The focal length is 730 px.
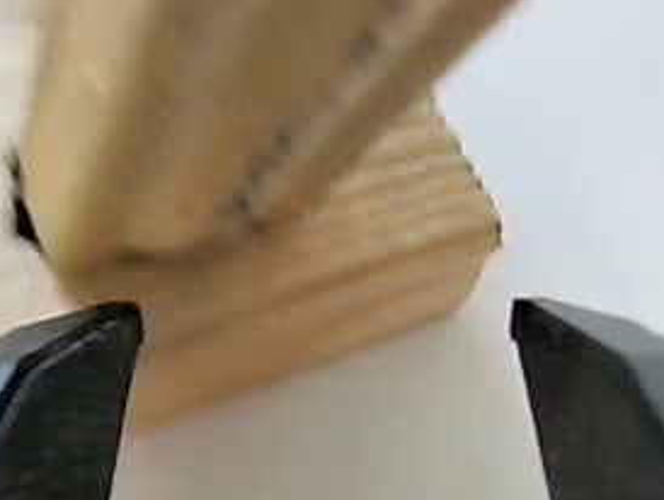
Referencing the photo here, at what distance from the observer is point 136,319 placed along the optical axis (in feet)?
0.315

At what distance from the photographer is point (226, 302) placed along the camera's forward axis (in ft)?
0.353

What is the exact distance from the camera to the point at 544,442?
0.090 metres

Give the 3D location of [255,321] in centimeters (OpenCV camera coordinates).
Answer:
(-1.1, 1.1, 11.0)

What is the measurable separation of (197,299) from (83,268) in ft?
0.052

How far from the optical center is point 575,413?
0.081m

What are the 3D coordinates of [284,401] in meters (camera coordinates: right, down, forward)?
(-0.008, 0.025, 0.119)

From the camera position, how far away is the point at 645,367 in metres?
0.070

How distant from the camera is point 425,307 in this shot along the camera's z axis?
12.9cm

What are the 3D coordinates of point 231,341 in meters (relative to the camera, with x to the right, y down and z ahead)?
(-0.015, 0.014, 0.110)

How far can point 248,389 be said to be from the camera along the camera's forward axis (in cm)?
11.8

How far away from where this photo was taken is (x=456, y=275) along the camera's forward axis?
12.8cm

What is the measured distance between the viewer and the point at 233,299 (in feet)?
0.355

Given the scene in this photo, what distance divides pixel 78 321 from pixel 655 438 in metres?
0.063
